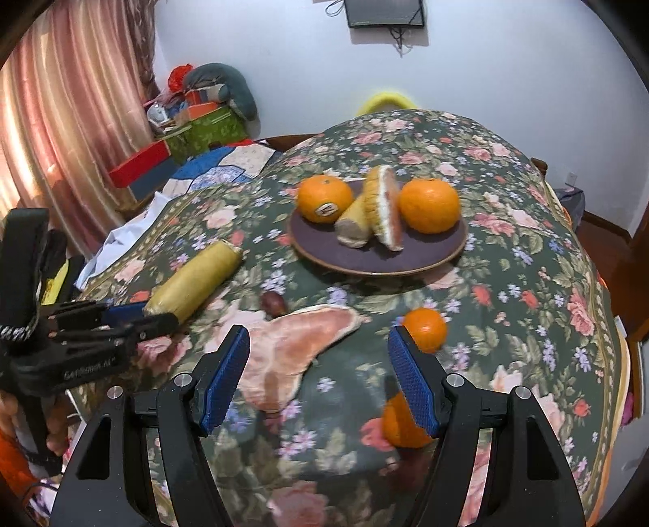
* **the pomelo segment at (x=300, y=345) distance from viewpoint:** 166mm
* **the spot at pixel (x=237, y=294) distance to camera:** 224mm
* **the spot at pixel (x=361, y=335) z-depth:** 181mm
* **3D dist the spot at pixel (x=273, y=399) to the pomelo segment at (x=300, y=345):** 42mm
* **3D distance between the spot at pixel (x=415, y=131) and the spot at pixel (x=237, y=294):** 492mm
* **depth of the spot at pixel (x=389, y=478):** 102mm
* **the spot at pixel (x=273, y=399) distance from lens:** 142mm
